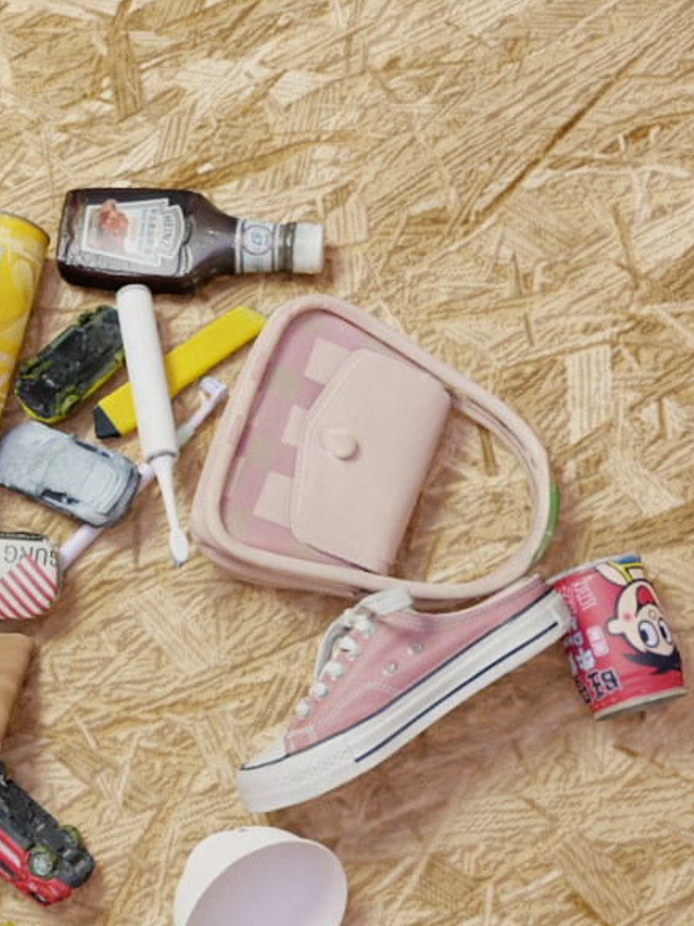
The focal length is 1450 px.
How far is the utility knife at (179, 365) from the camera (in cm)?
105.9
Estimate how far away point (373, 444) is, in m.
0.939
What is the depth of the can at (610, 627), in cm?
93.1
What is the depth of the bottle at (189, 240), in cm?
107.2
